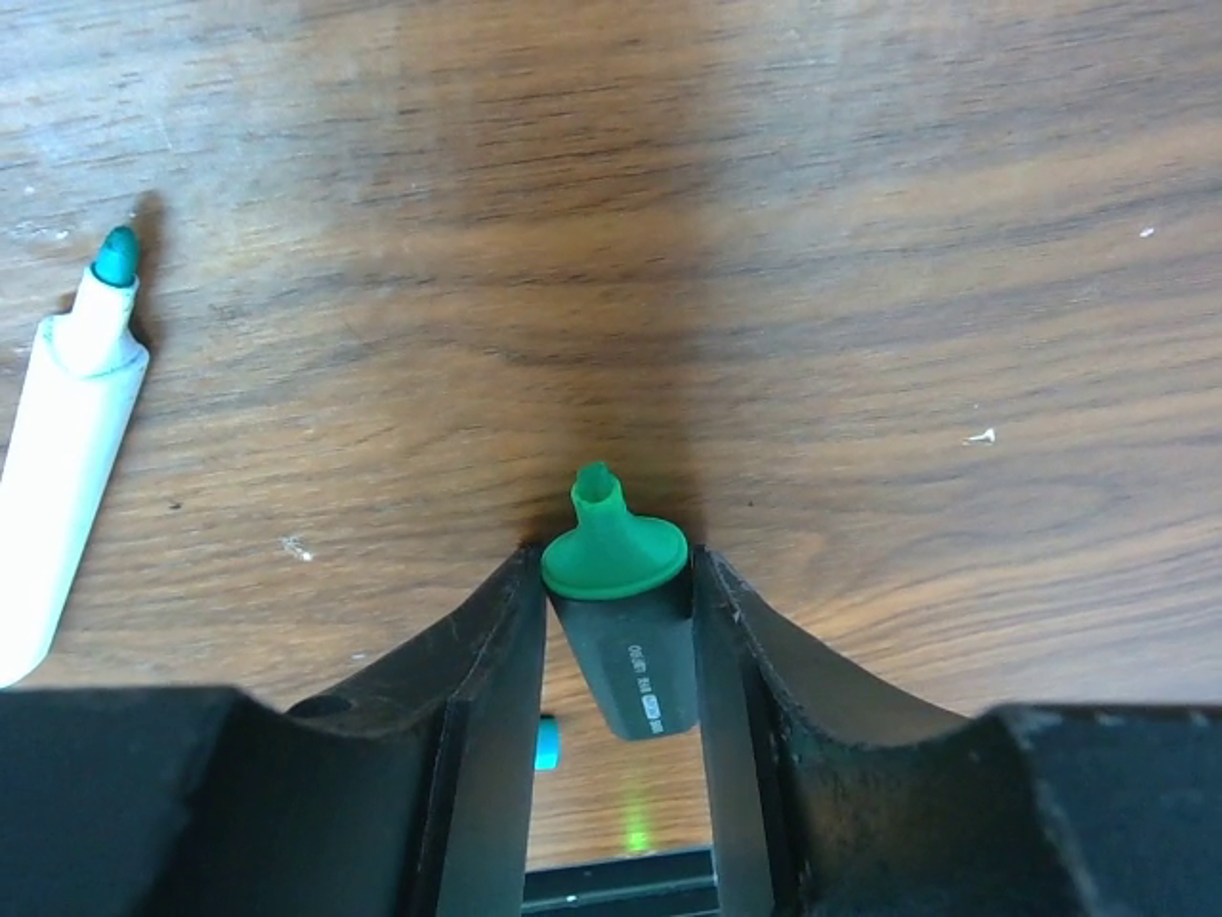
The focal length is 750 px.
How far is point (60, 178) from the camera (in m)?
0.088
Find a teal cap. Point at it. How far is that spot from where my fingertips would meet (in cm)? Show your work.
Where the fingertips would meet: pixel (619, 561), depth ≈ 14.9 cm
Teal cap: pixel (617, 554), depth ≈ 13.1 cm
Ahead = object depth - fingertip depth = 13.1 - 14.9 = -1.8 cm
Right of the fingertips ≈ 0.0 cm
Down from the fingertips ≈ -0.3 cm
Straight-line distance = sqrt(ahead^2 + right^2 + down^2) = sqrt((-1.8)^2 + 0.0^2 + (-0.3)^2) = 1.8 cm
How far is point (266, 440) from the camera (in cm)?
12.0
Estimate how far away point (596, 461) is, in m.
0.130
